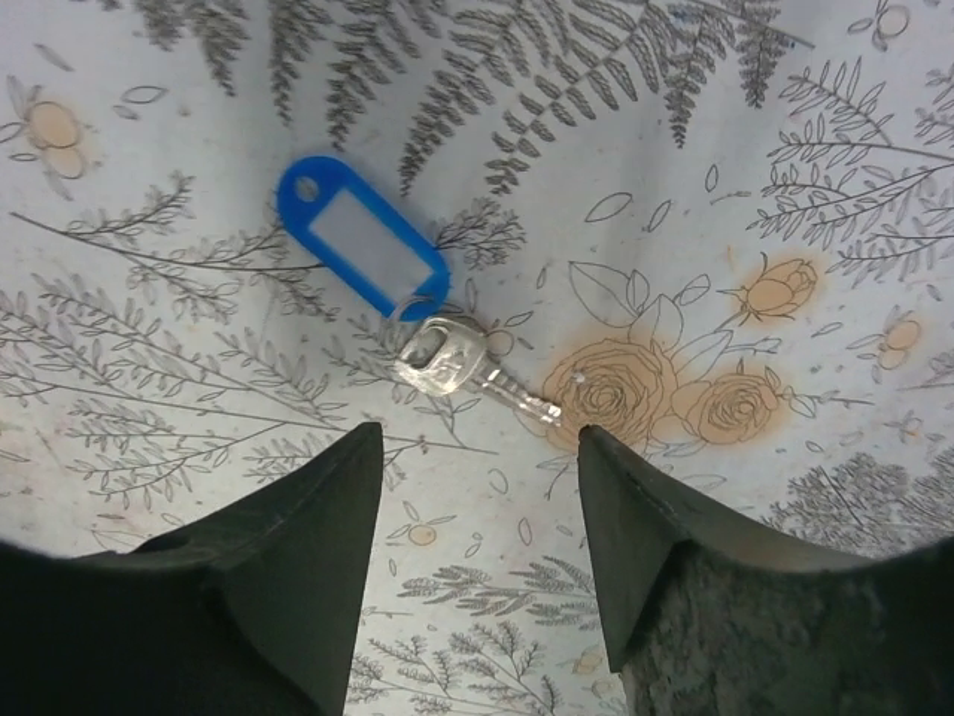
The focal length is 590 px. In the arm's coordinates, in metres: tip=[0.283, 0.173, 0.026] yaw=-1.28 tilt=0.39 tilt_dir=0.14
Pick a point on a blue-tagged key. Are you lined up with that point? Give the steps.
Blue-tagged key: pixel (330, 208)
Where the gripper would land: (475, 393)
Gap right in the image ≈ -0.034 m
Gap up in the image ≈ 0.055 m
Image right, in the arm's axes = (cos(yaw), sin(yaw)) = (cos(-1.28), sin(-1.28)) = (0.287, -0.958)
Image up, in the arm's axes = (-sin(yaw), cos(yaw)) = (0.958, 0.287)
Move = gap right × image right + gap up × image up = -0.034 × (0.287, -0.958) + 0.055 × (0.958, 0.287) = (0.043, 0.048) m
New position = tip + move = (0.283, 0.173) + (0.043, 0.048) = (0.326, 0.221) m
Length of the move = √(0.043² + 0.048²) = 0.064 m
Lined up (within 0.02 m)? 0.064 ≥ 0.02, so no
